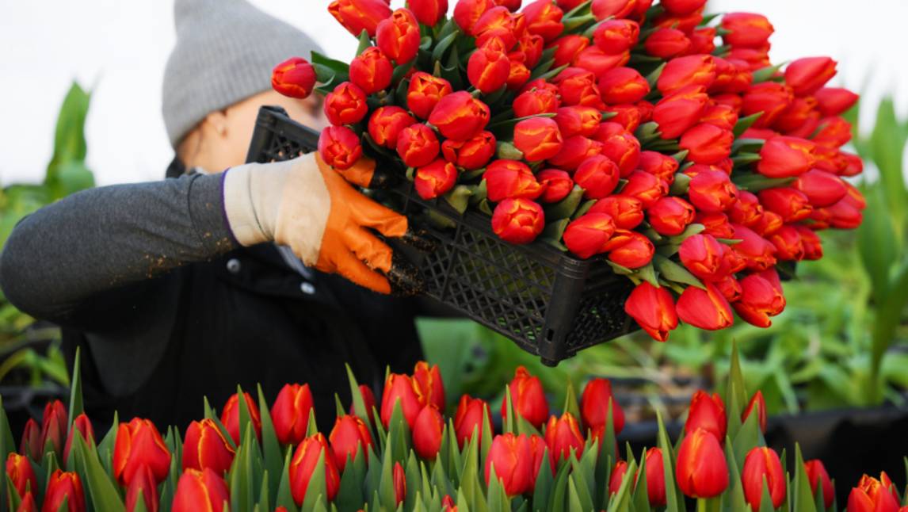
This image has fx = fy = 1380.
The tulip bud at (701, 466) and the black plastic crate at (489, 265) are 1 foot apart.
Between the tulip bud at (701, 466) and the work glove, the one closer to the camera is the tulip bud.
The depth of the black plastic crate is 4 feet.
